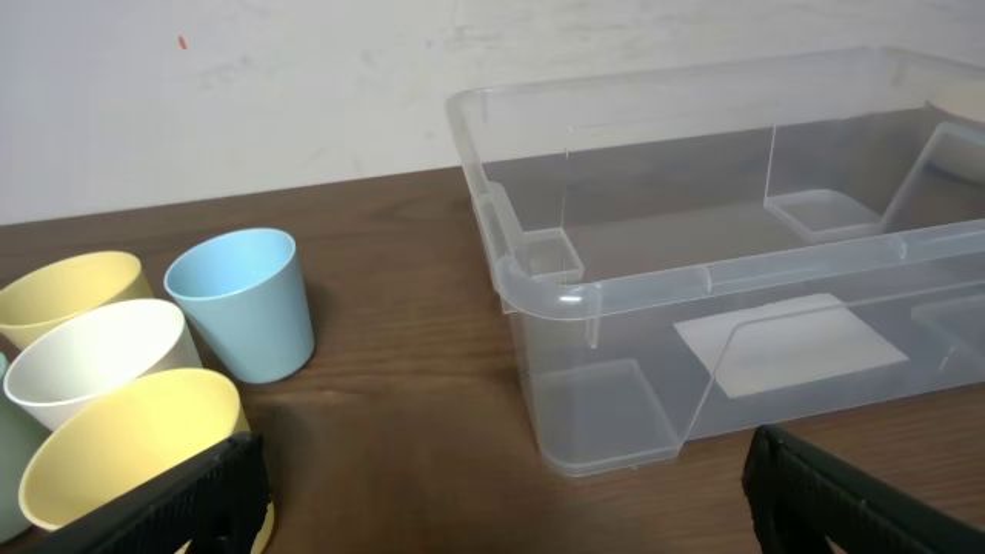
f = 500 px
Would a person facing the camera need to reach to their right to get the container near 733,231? no
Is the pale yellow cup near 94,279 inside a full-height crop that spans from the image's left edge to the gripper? yes
